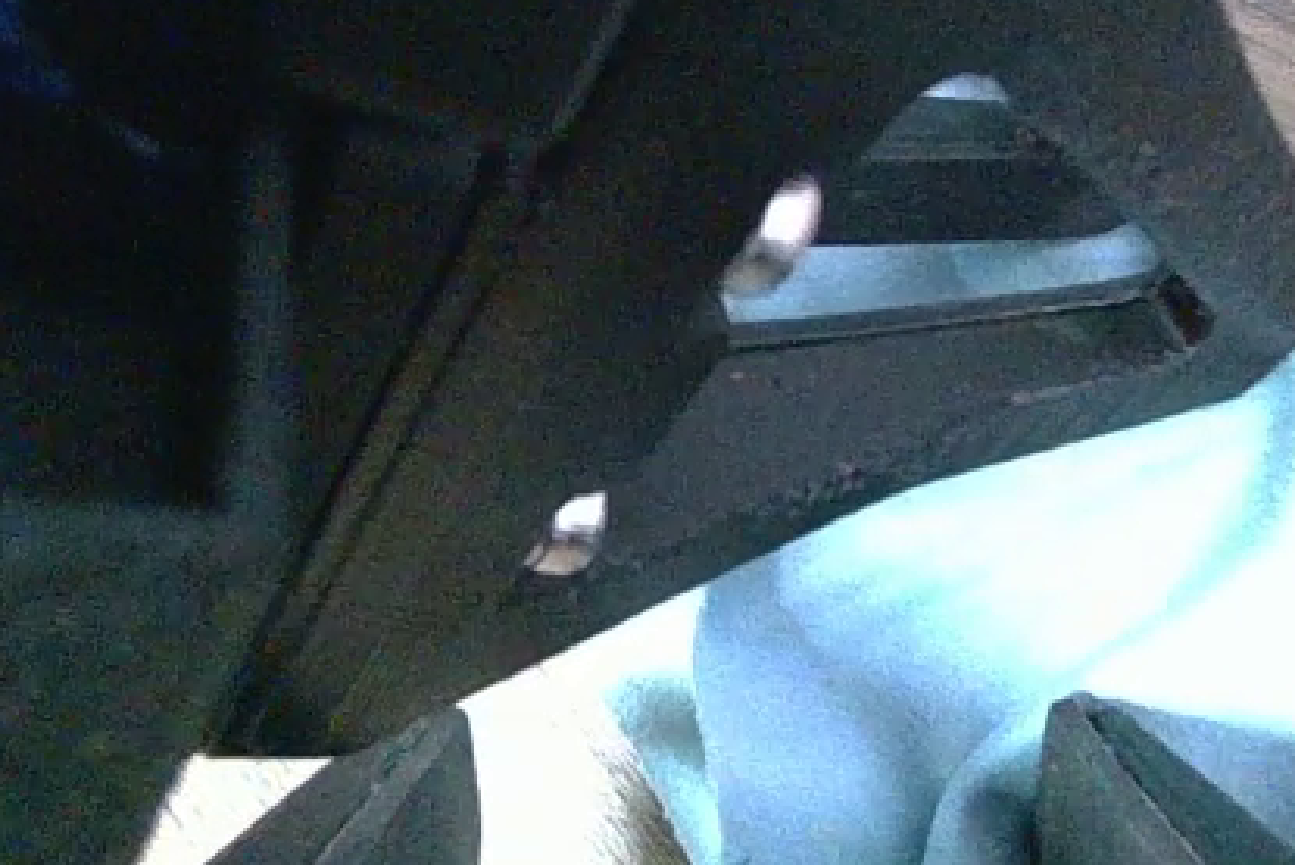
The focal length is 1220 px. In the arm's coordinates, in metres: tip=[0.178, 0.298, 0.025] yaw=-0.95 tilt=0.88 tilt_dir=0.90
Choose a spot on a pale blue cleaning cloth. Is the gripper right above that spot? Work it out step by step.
Pale blue cleaning cloth: pixel (1212, 566)
Where the gripper would land: (757, 780)
Gap right in the picture ≈ 0.037 m
Gap up in the picture ≈ 0.017 m
Picture right, in the arm's axes = (cos(yaw), sin(yaw)) = (cos(-0.95), sin(-0.95)) = (0.582, -0.813)
Picture up, in the arm's axes = (-sin(yaw), cos(yaw)) = (0.813, 0.582)
Move = gap right * picture right + gap up * picture up = 0.037 * (0.582, -0.813) + 0.017 * (0.813, 0.582) = (0.035, -0.020) m
New position = tip + move = (0.178, 0.298) + (0.035, -0.020) = (0.213, 0.278) m
Distance to move = sqrt(0.035^2 + (-0.020)^2) = 0.040 m
Lined up (within 0.02 m)? 0.040 >= 0.02, so no
